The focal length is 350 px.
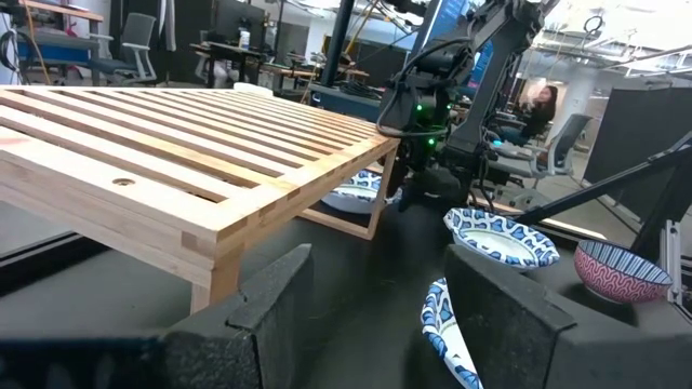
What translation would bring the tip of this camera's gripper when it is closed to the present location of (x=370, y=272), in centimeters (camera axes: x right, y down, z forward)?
(1.7, 7.5, 33.2)

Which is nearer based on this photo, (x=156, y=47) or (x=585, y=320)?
(x=585, y=320)

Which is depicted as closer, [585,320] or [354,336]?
[585,320]

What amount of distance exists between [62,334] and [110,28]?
4.61 metres

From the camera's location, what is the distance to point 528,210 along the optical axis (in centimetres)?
76.7

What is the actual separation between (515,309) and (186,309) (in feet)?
1.07

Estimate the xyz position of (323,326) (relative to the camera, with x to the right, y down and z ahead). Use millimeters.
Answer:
(-24, 125, 339)

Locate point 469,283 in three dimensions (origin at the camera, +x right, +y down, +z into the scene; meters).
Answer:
(0.030, 0.022, 0.088)

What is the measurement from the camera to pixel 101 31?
3549 mm

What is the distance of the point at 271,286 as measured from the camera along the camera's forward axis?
7.5 centimetres

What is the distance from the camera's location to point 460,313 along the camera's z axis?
9.4 cm

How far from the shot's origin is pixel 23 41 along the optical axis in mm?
2753

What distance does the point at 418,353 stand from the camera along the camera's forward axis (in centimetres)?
33.0

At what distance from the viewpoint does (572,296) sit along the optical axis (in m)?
0.49

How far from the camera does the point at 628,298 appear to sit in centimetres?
49.0

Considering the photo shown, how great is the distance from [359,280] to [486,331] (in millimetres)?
349

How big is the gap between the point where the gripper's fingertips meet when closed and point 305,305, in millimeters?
29

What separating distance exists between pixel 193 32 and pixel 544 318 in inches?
165.13

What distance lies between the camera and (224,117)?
314mm

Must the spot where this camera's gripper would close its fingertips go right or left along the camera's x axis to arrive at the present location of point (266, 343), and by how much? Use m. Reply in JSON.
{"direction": "left", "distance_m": 0.025}

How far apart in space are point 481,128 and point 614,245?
0.31 metres

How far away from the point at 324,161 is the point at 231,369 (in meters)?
0.21

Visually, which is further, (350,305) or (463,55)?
(463,55)

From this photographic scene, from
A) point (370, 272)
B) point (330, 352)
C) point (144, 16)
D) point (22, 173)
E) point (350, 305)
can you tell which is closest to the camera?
point (22, 173)

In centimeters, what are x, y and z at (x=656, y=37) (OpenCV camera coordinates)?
(328.4, -171.4, 370.1)

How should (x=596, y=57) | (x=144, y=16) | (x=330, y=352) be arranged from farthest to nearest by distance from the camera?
(x=596, y=57) > (x=144, y=16) > (x=330, y=352)

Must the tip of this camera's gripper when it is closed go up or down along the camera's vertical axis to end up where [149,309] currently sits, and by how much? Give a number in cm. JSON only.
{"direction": "down", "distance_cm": 8.2}
